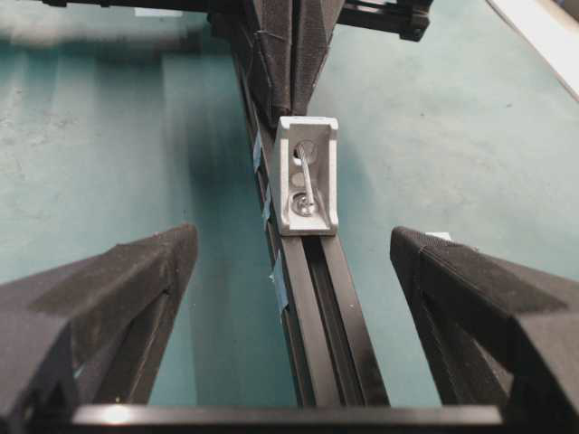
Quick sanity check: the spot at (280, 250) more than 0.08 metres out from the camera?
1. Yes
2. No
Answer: 1. Yes
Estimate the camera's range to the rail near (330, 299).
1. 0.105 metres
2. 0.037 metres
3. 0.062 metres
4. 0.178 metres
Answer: 4. 0.178 metres
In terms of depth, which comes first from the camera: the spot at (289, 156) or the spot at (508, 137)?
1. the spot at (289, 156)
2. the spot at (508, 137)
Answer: 1. the spot at (289, 156)
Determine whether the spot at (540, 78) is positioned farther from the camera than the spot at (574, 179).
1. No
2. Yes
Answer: 2. Yes
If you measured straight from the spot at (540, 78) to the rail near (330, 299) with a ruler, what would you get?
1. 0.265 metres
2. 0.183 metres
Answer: 1. 0.265 metres
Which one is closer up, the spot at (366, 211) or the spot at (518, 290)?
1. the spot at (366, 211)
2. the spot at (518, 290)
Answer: 2. the spot at (518, 290)
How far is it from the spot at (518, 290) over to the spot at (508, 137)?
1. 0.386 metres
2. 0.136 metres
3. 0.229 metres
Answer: 3. 0.229 metres
